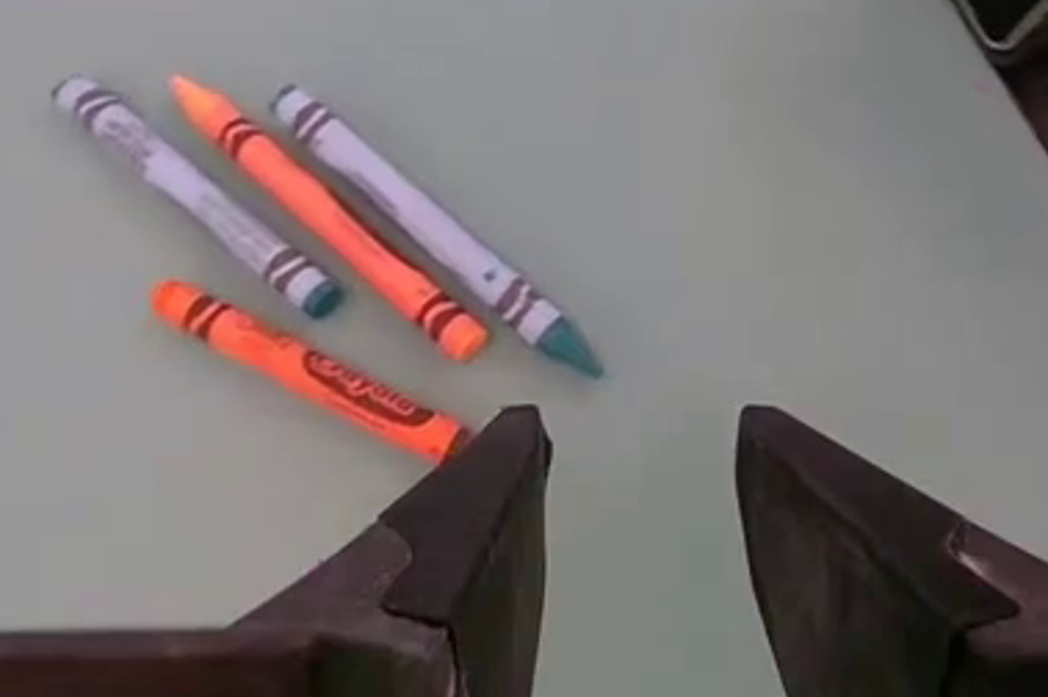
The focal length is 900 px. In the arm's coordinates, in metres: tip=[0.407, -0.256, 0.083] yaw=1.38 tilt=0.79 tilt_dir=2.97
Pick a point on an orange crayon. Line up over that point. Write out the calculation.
Orange crayon: at (424, 302)
Spot straight below the gripper: (622, 546)
Gap right in the image ≈ -0.039 m
Gap up in the image ≈ 0.047 m
Image right, in the arm's axes = (cos(yaw), sin(yaw)) = (cos(1.38), sin(1.38)) = (0.190, 0.982)
Image up, in the arm's axes = (-sin(yaw), cos(yaw)) = (-0.982, 0.190)
Move = gap right × image right + gap up × image up = -0.039 × (0.190, 0.982) + 0.047 × (-0.982, 0.190) = (-0.054, -0.029) m
Target = tip + move = (0.407, -0.256) + (-0.054, -0.029) = (0.353, -0.285) m
Length of the move = √((-0.054)² + (-0.029)²) = 0.061 m
Lined up to begin with (within 0.02 m)? 0.061 ≥ 0.02, so no
